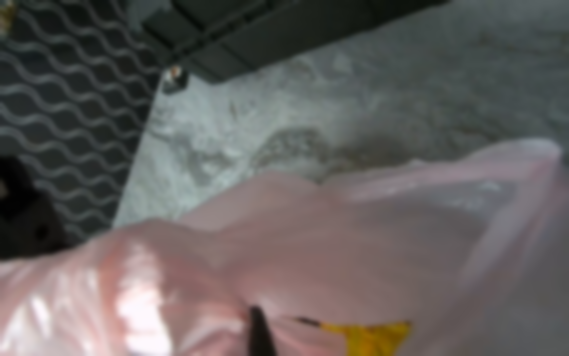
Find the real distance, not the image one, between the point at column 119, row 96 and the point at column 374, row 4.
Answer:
roughly 0.586 meters
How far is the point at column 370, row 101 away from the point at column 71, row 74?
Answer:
roughly 0.600 meters
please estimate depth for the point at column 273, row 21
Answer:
roughly 0.313 meters
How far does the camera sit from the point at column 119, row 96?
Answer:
roughly 0.612 meters
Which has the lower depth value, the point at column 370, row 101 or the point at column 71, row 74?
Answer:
the point at column 370, row 101
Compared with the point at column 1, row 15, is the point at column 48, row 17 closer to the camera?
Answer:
no
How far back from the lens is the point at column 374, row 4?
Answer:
roughly 0.293 meters
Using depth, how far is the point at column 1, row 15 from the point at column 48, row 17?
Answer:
roughly 0.175 meters
